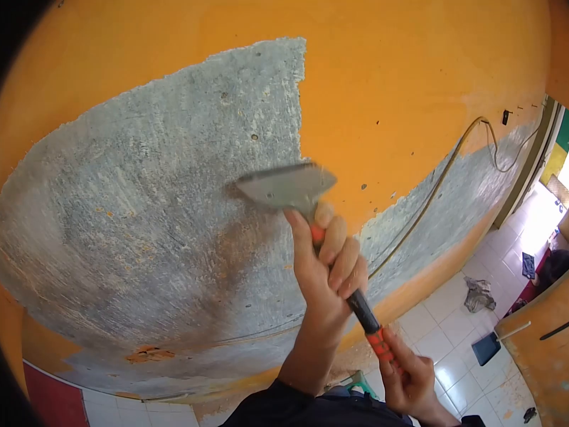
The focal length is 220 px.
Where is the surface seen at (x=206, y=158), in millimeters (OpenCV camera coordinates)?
(-74, -52, 194)

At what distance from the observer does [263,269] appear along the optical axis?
1.137 ft

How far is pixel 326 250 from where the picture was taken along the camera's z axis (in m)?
0.204

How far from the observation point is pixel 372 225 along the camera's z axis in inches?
15.21

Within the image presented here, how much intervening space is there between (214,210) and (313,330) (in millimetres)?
181

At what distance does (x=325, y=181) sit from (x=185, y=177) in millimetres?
147

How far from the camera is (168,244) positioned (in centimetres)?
23.8

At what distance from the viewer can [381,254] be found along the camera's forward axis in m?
0.493

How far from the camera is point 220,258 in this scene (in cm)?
29.0

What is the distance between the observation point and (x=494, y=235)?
5.885 ft

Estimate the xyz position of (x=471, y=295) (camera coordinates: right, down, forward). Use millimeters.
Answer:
(1824, 808, 1458)

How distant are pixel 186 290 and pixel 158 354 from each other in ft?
0.992

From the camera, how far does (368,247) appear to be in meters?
0.437

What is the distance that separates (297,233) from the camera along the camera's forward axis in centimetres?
21.0

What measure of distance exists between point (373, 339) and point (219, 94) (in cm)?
28.2

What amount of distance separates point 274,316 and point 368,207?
1.130ft

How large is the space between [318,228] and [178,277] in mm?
213

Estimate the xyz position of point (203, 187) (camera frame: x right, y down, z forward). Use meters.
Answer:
(-0.084, -0.026, 0.213)
